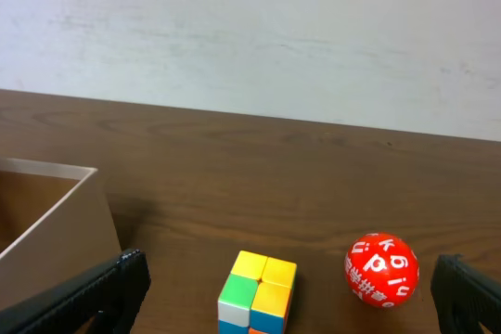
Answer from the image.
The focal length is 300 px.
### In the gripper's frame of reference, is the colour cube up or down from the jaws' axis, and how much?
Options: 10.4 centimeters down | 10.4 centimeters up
10.4 centimeters down

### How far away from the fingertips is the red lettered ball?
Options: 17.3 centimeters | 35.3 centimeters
17.3 centimeters

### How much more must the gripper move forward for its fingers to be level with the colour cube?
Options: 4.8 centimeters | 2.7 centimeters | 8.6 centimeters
8.6 centimeters

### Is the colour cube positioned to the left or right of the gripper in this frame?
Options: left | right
left

